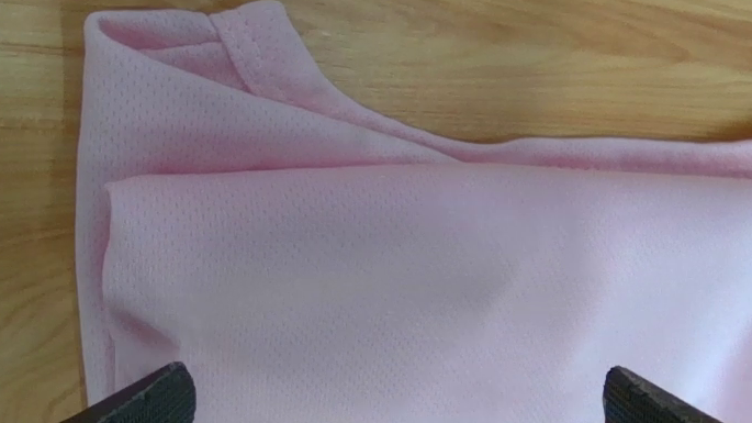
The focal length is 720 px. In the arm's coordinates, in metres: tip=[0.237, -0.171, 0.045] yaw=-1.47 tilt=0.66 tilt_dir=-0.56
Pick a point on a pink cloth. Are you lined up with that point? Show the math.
Pink cloth: at (396, 280)
Going straight down, the gripper lands at: (348, 333)
Gap right in the image ≈ 0.012 m
Gap up in the image ≈ 0.013 m
Image right, in the arm's axes = (cos(yaw), sin(yaw)) = (cos(-1.47), sin(-1.47)) = (0.101, -0.995)
Image up, in the arm's axes = (-sin(yaw), cos(yaw)) = (0.995, 0.101)
Move = gap right * image right + gap up * image up = 0.012 * (0.101, -0.995) + 0.013 * (0.995, 0.101) = (0.014, -0.011) m
New position = tip + move = (0.237, -0.171) + (0.014, -0.011) = (0.251, -0.182) m
Distance to move = sqrt(0.014^2 + (-0.011)^2) = 0.018 m
Lined up (within 0.02 m)? 0.018 < 0.02, so yes
